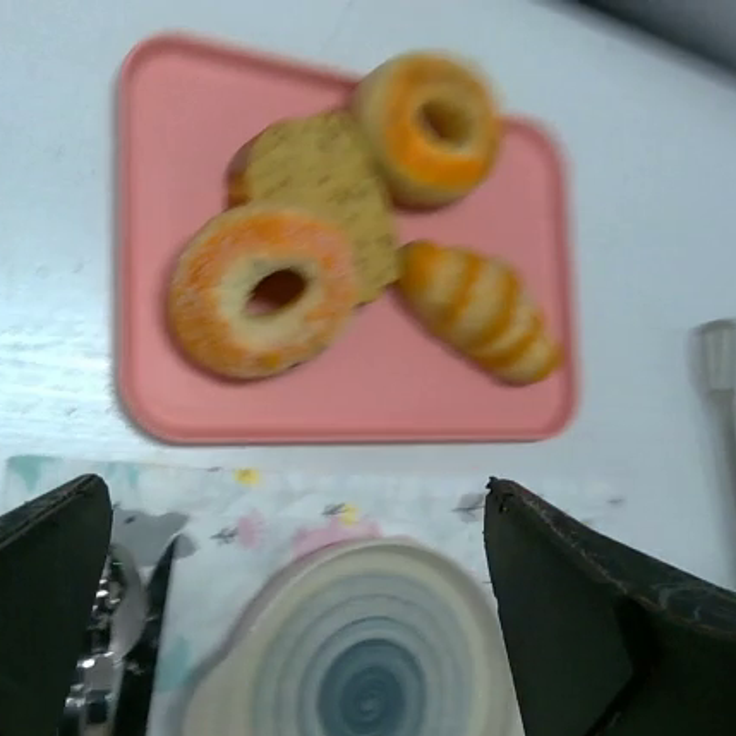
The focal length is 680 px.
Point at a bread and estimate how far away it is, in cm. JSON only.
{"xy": [481, 309], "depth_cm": 40.1}
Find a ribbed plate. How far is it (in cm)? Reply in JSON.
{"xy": [232, 652], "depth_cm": 34.4}
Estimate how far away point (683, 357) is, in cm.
53.0
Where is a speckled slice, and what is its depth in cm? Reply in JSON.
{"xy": [306, 180], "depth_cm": 37.1}
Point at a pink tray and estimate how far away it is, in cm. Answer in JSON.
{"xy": [162, 206], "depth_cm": 36.0}
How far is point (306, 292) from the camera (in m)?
0.339
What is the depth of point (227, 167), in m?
0.377
